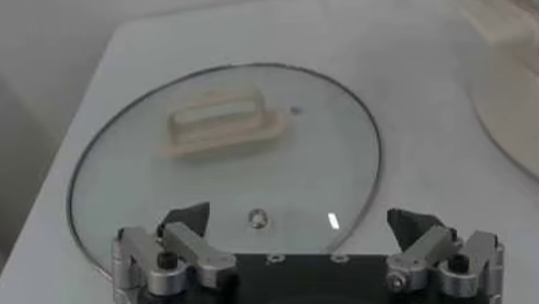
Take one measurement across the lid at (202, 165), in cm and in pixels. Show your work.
Actual size ≈ 27.9 cm
Opposite edges: (72, 179), (381, 148)
Apparent size = √((381 - 72)² + (179 - 148)²) = 311 px
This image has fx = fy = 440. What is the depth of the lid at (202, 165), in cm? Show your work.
Depth = focal length × actual size / apparent size = 440 × 27.9 / 311 = 39.5 cm
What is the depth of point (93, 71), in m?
0.70
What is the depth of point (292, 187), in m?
0.36
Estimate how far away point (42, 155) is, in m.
0.79
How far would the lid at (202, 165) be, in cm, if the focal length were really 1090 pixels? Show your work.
Depth = focal length × actual size / apparent size = 1090 × 27.9 / 311 = 97.8 cm
